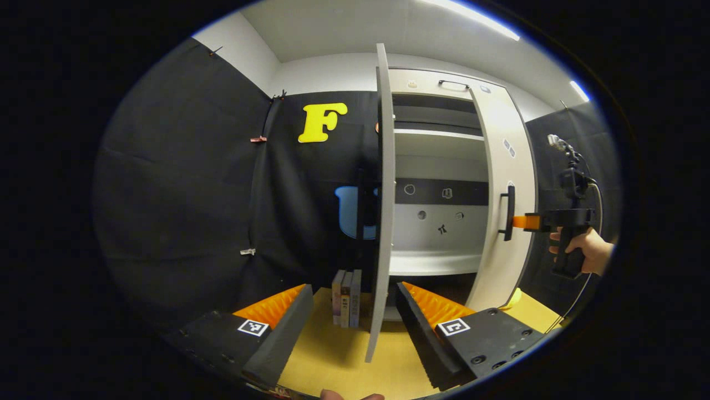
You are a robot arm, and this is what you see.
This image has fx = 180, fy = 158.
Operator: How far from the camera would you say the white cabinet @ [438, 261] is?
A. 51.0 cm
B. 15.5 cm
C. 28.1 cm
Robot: A
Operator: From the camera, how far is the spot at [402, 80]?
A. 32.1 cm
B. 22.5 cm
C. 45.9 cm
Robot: C
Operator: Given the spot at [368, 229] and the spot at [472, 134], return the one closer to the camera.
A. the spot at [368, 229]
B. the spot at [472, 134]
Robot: B
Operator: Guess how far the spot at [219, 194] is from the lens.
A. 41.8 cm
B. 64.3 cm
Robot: B
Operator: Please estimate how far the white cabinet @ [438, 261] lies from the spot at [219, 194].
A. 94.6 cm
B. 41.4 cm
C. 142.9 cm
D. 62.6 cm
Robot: A
